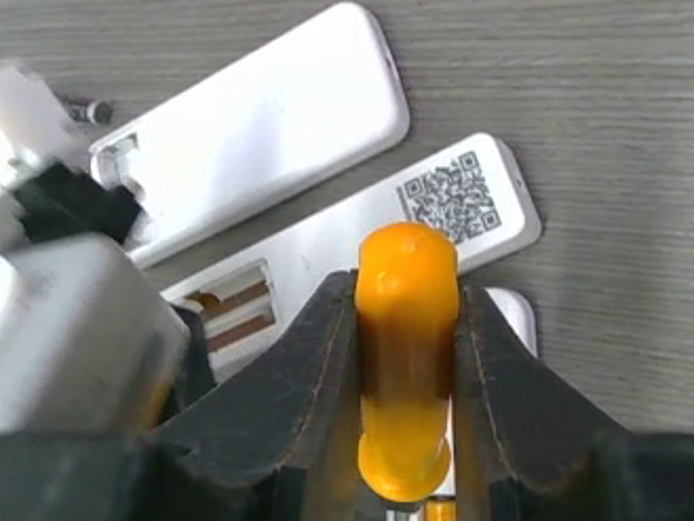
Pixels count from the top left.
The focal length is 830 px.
The distance from the camera to the point at <629, 53> is twenty-five centimetres.
Relative to the camera, the point at <11, 36> sits at a depth of thirty-nine centimetres.
The distance separating the point at <581, 190> and the point at <574, 64> is roughly four centimetres.
Going straight from the point at <224, 446> to the point at <60, 408> covers six centimetres.
The distance of the point at <11, 36> from the point at <146, 254> is about fifteen centimetres.
From where the picture was taken, the point at <146, 254> is about thirty-two centimetres away.
The point at <60, 408> appears at a camera distance of thirteen centimetres.
Along the camera's viewing axis, the point at <224, 446> is eight centimetres out.
